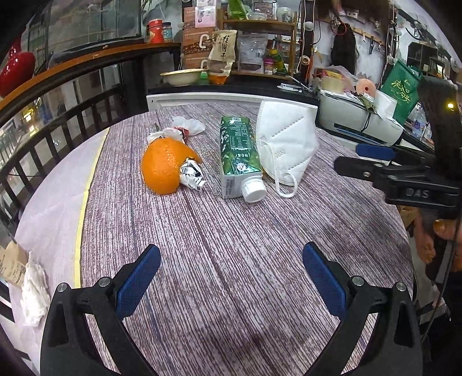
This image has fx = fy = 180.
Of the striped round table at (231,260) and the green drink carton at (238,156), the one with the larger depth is the green drink carton.
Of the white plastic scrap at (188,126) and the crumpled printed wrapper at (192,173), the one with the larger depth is the white plastic scrap.
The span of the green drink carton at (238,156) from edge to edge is 4.4 centimetres.
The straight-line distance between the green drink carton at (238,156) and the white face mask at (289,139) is 7.9 centimetres.
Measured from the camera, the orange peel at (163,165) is 21.4 centimetres away.
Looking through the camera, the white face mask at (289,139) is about 22.2 centimetres away.
